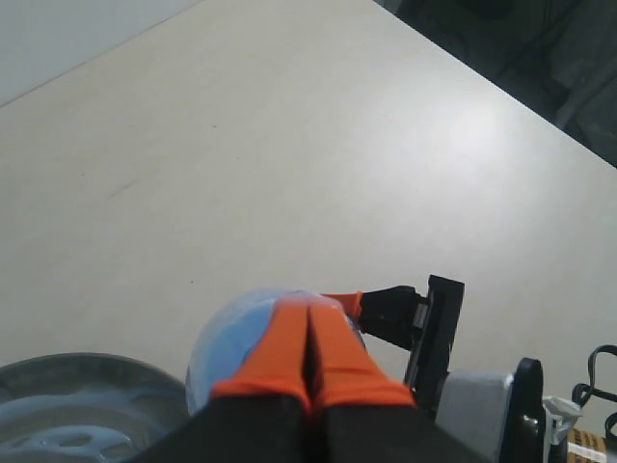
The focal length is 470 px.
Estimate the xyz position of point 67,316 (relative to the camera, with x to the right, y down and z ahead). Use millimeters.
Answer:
(-183, 82, 367)

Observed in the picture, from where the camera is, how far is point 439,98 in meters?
0.613

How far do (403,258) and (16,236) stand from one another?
1.124 feet

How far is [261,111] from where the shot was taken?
525mm

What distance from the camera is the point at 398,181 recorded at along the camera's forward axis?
20.59 inches

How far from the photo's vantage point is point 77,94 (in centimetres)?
47.5

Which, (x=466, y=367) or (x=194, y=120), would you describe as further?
(x=194, y=120)

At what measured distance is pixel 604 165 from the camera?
0.630m

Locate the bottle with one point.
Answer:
(232, 338)

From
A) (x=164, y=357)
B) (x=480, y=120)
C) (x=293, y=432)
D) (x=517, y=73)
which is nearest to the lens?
(x=293, y=432)

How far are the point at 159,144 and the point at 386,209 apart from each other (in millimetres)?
239

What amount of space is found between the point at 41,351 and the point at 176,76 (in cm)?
30.5

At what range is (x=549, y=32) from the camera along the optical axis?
5.449 ft

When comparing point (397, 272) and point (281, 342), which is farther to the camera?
point (397, 272)

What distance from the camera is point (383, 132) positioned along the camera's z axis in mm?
556

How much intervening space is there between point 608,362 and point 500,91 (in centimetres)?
36.2

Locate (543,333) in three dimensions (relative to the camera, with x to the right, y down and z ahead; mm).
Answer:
(232, 121, 470)

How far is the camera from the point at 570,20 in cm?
158.1
